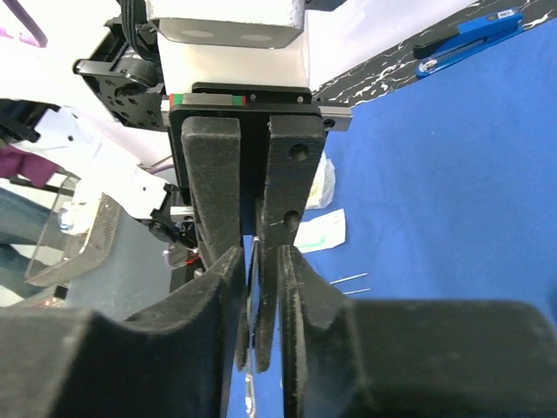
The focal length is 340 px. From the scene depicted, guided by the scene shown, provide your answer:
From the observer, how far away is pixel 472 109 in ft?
1.563

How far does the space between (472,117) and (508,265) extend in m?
0.219

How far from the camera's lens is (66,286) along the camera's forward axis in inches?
33.79

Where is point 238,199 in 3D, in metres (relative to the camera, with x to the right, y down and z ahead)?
(-0.018, -0.005, 0.146)

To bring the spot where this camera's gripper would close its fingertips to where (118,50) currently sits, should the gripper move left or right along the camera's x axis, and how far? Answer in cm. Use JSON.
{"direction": "left", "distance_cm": 10.5}

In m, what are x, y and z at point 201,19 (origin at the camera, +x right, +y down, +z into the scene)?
(-0.021, -0.052, 0.092)

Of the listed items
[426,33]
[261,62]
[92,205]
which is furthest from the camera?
[92,205]

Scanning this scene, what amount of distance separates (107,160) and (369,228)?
372 millimetres

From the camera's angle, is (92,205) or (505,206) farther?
(92,205)

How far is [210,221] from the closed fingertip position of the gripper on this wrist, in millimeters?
25

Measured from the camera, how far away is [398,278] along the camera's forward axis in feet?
1.369

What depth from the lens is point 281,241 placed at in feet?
0.516

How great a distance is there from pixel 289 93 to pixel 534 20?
0.565m

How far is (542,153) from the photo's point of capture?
398 mm

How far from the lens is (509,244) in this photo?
370 mm

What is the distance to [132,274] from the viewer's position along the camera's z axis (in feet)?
2.401

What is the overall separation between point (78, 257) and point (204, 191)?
771 millimetres

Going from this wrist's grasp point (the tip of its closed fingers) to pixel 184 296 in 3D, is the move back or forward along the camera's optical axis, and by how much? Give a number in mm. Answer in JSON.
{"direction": "back", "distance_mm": 62}

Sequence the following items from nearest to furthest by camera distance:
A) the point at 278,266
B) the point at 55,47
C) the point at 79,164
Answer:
the point at 278,266 → the point at 55,47 → the point at 79,164

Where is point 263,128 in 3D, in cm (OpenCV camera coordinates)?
(-0.6, -3.4, 13.8)

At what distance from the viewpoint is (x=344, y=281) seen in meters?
0.451

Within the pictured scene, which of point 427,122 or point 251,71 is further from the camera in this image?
point 427,122

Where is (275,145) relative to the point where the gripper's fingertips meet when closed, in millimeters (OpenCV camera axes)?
(7, -42, -17)

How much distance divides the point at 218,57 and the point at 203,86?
0.012m

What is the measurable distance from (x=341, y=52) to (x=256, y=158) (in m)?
0.622

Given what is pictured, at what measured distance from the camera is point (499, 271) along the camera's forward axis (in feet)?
1.191

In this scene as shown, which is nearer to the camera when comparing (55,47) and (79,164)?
(55,47)
